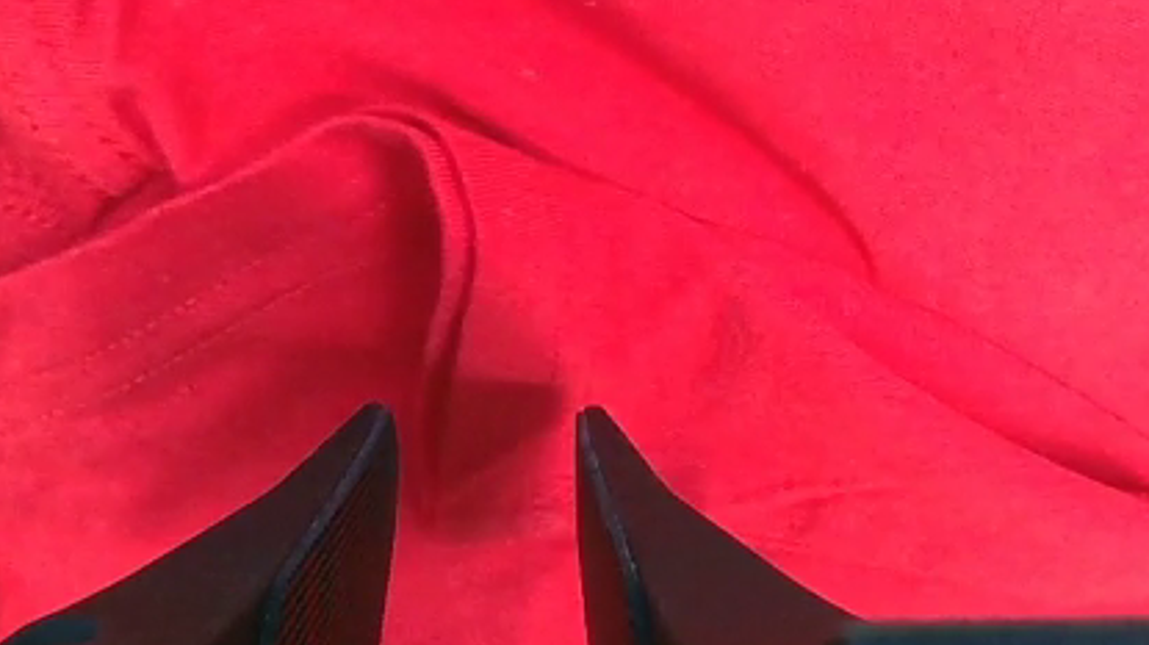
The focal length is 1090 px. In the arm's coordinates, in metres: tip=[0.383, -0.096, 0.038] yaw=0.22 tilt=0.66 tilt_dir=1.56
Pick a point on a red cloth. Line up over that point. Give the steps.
Red cloth: pixel (125, 103)
Where the gripper would land: (468, 405)
Gap right in the picture ≈ -0.044 m
Gap up in the picture ≈ 0.045 m
Picture right, in the arm's axes = (cos(yaw), sin(yaw)) = (cos(0.22), sin(0.22)) = (0.976, 0.218)
Picture up, in the arm's axes = (-sin(yaw), cos(yaw)) = (-0.218, 0.976)
Move = gap right × picture right + gap up × picture up = -0.044 × (0.976, 0.218) + 0.045 × (-0.218, 0.976) = (-0.053, 0.034) m
New position = tip + move = (0.383, -0.096) + (-0.053, 0.034) = (0.330, -0.062) m
Distance to move = √((-0.053)² + 0.034²) = 0.063 m
Lined up before the move (within 0.02 m)? 0.063 ≥ 0.02, so no
